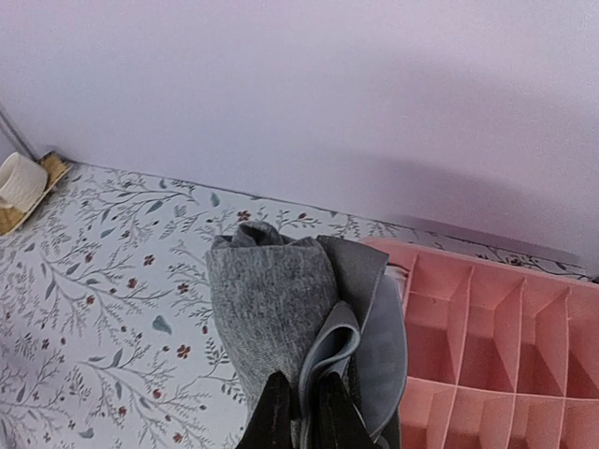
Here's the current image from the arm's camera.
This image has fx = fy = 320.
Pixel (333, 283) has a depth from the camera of 10.2 centimeters.
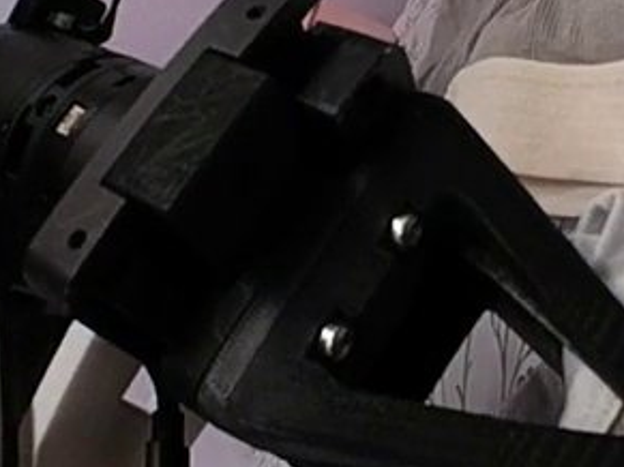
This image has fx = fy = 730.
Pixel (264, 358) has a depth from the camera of 11.3 centimeters.
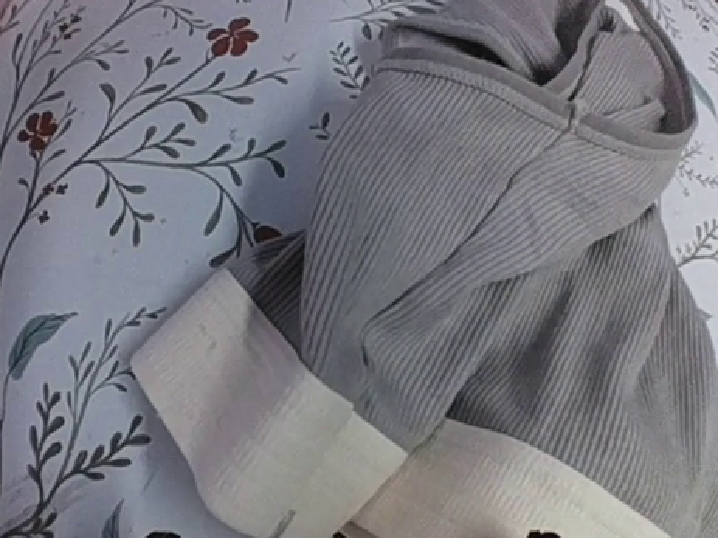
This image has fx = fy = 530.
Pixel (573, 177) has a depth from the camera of 13.3 centimeters.
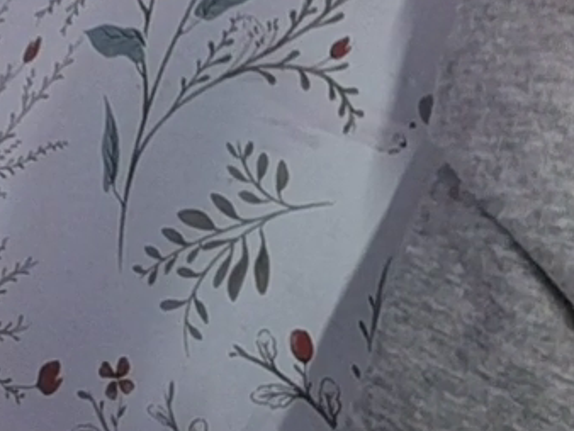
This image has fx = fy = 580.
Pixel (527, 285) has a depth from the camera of 9.4 centimeters.
